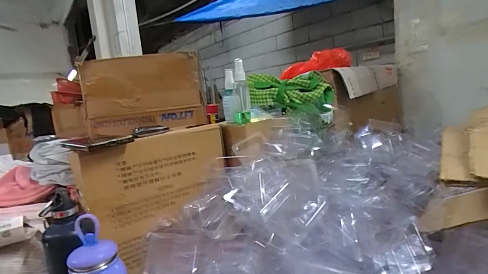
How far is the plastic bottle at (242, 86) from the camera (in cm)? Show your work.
Opposite edges: (238, 58), (244, 123)
Actual size ≈ 14.3 cm
Size in the image = √((244 - 238)² + (123 - 58)²) = 65 px
Focal length ≈ 290 px
Distance = focal length · actual size / size in the image = 290 · 14.3 / 65 = 63.8 cm
